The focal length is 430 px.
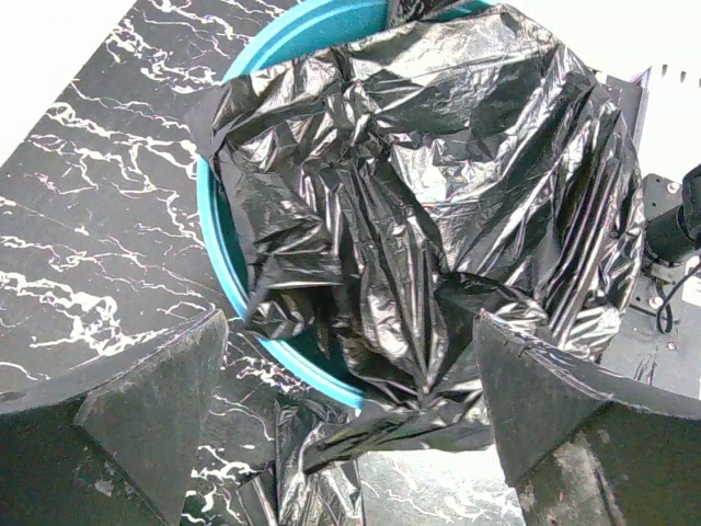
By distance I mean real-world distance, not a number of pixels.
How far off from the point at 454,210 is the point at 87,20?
641mm

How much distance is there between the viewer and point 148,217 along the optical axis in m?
0.503

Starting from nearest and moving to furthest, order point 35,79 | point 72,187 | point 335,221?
point 335,221 < point 72,187 < point 35,79

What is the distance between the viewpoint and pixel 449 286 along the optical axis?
0.204 meters

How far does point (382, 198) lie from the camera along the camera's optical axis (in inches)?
8.39

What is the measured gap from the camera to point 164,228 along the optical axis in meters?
0.500

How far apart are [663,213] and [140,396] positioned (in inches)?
24.39

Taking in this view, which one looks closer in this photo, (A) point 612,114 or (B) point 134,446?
(B) point 134,446

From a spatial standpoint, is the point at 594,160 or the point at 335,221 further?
the point at 594,160

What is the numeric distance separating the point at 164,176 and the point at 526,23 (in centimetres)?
43.2

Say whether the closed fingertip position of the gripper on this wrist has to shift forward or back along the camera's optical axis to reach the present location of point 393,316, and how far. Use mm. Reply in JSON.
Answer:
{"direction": "forward", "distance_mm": 51}

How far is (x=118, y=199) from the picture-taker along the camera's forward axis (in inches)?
19.95

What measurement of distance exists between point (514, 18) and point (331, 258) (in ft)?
0.593

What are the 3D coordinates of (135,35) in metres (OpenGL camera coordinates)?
(-0.301, 0.322, -0.587)

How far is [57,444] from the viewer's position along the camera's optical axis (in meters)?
0.065

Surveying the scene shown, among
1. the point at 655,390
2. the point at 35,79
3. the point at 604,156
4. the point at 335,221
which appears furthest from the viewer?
the point at 35,79

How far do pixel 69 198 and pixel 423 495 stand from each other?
0.520m

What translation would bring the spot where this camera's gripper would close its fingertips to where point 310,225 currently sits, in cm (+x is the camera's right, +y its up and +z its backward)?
(-1.8, 3.9, -5.6)

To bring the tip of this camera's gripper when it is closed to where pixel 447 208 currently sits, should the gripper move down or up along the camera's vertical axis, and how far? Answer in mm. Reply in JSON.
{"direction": "up", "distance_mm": 48}

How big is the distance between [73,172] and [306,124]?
42.7cm

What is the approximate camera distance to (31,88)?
0.541 metres

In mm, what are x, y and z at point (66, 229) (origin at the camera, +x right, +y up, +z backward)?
(-331, 43, -489)

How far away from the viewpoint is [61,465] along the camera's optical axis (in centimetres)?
6.6

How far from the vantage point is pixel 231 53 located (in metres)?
0.591

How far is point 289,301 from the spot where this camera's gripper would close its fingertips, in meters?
0.068

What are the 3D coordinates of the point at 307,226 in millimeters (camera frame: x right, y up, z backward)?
(-22, 20, -205)

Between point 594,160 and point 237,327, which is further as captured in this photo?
point 237,327
